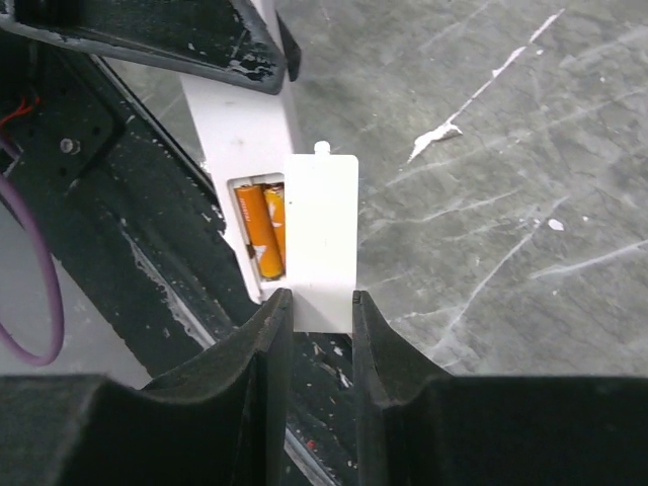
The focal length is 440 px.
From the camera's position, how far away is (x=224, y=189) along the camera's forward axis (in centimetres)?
17.4

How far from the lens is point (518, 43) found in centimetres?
24.1

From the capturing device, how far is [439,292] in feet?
0.850

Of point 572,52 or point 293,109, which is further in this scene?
point 572,52

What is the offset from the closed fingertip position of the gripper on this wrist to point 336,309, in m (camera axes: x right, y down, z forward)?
(0.005, 0.005, 0.002)

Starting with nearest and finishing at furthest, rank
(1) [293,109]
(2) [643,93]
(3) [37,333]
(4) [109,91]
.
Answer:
(1) [293,109]
(2) [643,93]
(4) [109,91]
(3) [37,333]

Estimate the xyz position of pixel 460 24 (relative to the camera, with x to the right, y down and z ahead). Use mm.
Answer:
(79, -126, 249)

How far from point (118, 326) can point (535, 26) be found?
0.327 metres

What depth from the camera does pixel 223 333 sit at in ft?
0.975

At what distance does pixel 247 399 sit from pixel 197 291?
0.800ft

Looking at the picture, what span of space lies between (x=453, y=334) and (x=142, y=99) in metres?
0.260

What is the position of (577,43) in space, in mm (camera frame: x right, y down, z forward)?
(139, -110, 233)

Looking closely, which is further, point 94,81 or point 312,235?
point 94,81

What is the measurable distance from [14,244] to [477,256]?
33.4 centimetres

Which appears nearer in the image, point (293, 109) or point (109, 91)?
point (293, 109)

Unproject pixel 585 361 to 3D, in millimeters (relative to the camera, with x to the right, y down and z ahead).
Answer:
(146, 66, 239)

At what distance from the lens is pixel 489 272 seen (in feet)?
0.823

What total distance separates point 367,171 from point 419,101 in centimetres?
5.1

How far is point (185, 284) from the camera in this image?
11.90 inches

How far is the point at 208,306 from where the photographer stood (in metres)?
0.299

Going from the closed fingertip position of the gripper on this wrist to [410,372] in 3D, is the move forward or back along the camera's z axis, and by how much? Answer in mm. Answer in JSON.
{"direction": "back", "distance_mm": 73}

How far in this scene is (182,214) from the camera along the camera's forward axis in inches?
11.88

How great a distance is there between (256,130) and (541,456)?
0.149 meters

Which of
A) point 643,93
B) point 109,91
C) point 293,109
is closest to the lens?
point 293,109

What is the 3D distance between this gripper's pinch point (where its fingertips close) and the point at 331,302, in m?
0.004

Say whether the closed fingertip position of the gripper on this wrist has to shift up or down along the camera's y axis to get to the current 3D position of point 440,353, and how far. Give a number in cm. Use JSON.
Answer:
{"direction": "down", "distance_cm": 4.8}

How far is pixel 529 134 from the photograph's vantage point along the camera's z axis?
0.242m
